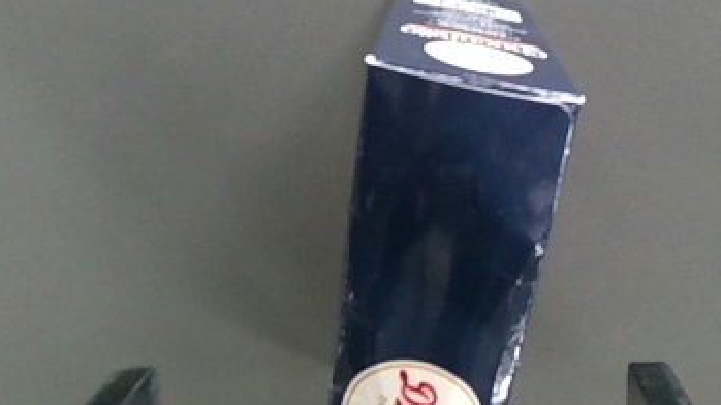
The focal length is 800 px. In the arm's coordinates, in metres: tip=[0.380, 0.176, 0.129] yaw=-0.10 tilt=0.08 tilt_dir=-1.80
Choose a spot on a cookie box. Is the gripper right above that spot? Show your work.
Cookie box: at (451, 306)
Going straight down, the gripper lands at: (387, 362)
Offset right in the picture ~ 0.013 m
Offset up in the picture ~ 0.012 m
Picture right, in the arm's axes = (cos(yaw), sin(yaw)) = (cos(-0.10), sin(-0.10)) = (0.995, -0.100)
Picture up, in the arm's axes = (-sin(yaw), cos(yaw)) = (0.100, 0.995)
Move = offset right * picture right + offset up * picture up = 0.013 * (0.995, -0.100) + 0.012 * (0.100, 0.995) = (0.014, 0.011) m
Goal = tip + move = (0.380, 0.176) + (0.014, 0.011) = (0.394, 0.187) m
Length of the move = sqrt(0.014**2 + 0.011**2) = 0.018 m
Lined up (within 0.02 m)? 0.018 < 0.02, so yes
